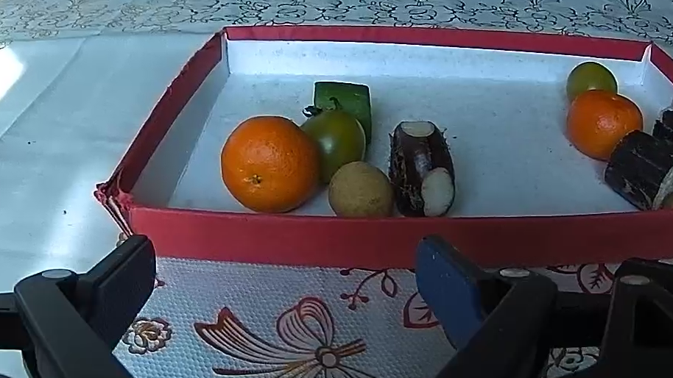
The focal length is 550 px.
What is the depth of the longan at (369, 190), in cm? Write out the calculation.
Actual span ~ 2.8 cm
Endpoints: (328, 190), (393, 190)
Span in pixels = 393 - 328 = 65 px
Depth = focal length * actual span / span in pixels = 550 * 2.8 / 65 = 23.7 cm
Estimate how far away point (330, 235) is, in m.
0.201
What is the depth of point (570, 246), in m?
0.196
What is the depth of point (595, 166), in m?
0.263
